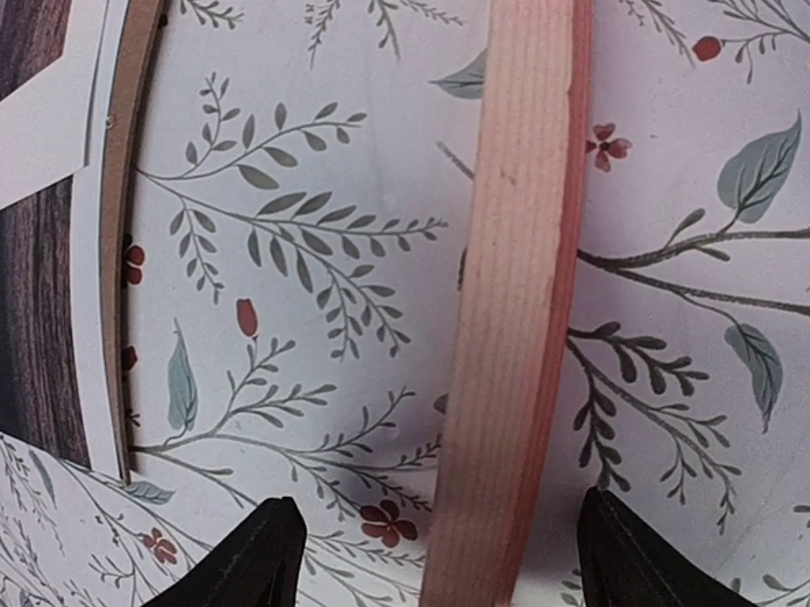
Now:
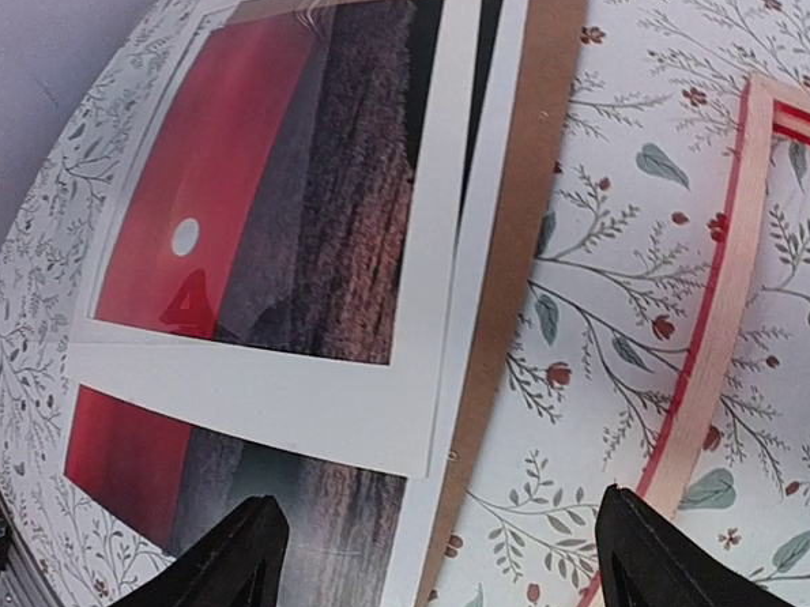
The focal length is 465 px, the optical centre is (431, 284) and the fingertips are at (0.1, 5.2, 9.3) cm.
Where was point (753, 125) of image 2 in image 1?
out of view
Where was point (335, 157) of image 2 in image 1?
out of view
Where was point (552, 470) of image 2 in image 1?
[235, 92]
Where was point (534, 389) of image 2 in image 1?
[208, 0]
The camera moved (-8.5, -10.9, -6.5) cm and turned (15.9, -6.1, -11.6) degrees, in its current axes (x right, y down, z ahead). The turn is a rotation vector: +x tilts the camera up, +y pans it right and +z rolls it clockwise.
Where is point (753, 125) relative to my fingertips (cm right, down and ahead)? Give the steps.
Match in image 1: out of view, so can't triangulate
Estimated depth ≈ 18.3 cm
Right of the camera ≈ 16.0 cm
Down from the camera ≈ -7.9 cm
From the fingertips = (right, down, depth) − fingertips = (16.0, -7.9, 18.3) − (0.1, 5.2, 9.3) = (15.9, -13.1, 9.0) cm
Between the fingers? no
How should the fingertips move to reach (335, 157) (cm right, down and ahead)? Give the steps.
Match in image 1: out of view, so can't triangulate
Estimated depth ≈ 26.2 cm
Right of the camera ≈ -5.6 cm
Down from the camera ≈ -7.5 cm
From the fingertips = (right, down, depth) − fingertips = (-5.6, -7.5, 26.2) − (0.1, 5.2, 9.3) = (-5.7, -12.7, 16.9) cm
Between the fingers? no
